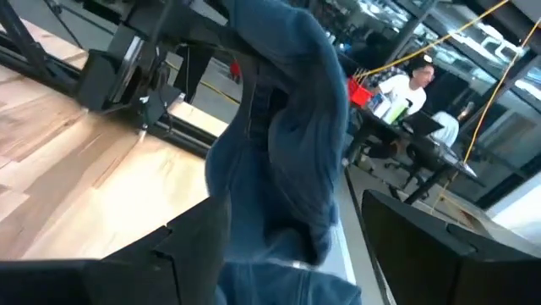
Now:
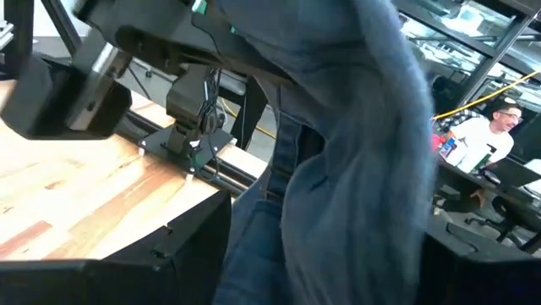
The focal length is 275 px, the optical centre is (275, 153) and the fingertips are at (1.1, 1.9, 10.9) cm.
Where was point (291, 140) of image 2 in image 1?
[264, 96]
